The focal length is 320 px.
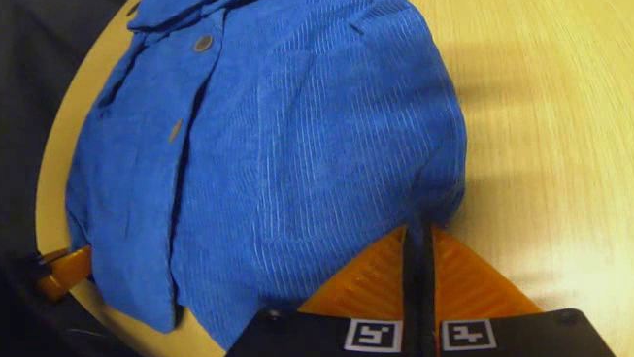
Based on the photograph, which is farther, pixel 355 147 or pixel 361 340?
pixel 355 147

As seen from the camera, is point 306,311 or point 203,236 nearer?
point 306,311

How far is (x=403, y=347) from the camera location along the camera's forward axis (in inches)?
2.77

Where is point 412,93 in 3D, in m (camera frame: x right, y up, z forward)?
(0.054, 0.056, 0.168)

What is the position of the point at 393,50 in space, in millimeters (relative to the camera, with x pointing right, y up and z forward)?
(47, 94, 182)

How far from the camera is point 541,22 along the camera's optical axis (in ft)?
0.483

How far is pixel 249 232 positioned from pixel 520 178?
6.20 inches

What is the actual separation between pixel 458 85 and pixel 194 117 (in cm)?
20.5

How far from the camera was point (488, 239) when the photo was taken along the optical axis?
13.5 cm

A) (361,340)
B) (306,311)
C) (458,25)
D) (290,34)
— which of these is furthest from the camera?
(290,34)

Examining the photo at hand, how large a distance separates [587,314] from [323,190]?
162 mm

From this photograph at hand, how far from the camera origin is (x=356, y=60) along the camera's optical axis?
193 mm

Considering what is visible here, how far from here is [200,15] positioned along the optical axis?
0.297 meters

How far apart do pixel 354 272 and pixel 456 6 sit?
216 millimetres

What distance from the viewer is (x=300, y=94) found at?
202 millimetres

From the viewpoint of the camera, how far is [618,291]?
92mm

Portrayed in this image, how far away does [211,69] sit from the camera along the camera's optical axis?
25.7 cm

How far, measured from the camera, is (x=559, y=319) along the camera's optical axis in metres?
0.061

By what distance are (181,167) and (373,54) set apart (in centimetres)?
17.4

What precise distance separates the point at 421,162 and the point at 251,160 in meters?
0.106

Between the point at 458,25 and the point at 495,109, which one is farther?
the point at 458,25

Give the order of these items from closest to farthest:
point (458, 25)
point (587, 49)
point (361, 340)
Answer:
point (361, 340) < point (587, 49) < point (458, 25)

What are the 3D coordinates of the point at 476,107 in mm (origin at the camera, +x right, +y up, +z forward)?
(89, 45, 155)
